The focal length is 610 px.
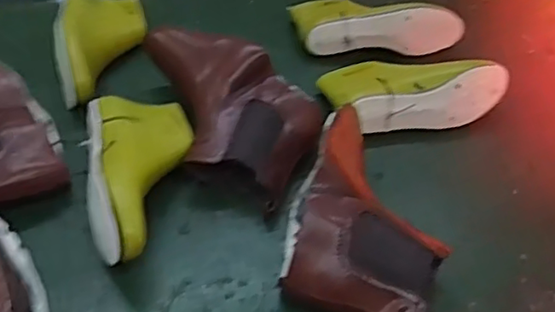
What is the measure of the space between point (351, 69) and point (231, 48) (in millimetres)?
169

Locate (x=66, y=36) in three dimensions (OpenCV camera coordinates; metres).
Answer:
(-0.255, -0.146, 0.755)

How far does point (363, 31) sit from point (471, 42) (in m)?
0.282

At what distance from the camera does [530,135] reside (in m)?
1.012

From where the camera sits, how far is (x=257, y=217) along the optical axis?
26.34 inches

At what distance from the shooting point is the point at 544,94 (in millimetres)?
991

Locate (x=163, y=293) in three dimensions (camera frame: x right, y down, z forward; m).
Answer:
(-0.110, 0.134, 0.603)

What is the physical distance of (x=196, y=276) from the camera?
612mm

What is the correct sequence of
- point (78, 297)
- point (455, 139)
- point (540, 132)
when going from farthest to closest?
1. point (540, 132)
2. point (455, 139)
3. point (78, 297)

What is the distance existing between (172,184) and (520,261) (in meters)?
0.397

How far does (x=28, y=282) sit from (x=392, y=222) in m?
0.349

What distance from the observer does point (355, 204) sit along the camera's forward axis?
1.888 ft

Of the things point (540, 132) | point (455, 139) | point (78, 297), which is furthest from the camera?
point (540, 132)

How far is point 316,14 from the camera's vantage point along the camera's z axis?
918mm

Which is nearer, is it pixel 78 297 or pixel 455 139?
pixel 78 297

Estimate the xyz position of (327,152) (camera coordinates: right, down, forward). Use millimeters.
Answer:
(50, -4, 598)

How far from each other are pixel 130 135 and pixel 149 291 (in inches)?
6.62

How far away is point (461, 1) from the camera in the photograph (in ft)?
3.419

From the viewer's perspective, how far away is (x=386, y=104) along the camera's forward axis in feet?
2.464

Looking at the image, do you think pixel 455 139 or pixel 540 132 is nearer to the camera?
pixel 455 139

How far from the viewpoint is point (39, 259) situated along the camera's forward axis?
0.608 metres

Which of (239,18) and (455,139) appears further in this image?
(239,18)

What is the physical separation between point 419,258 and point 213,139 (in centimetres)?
25.8
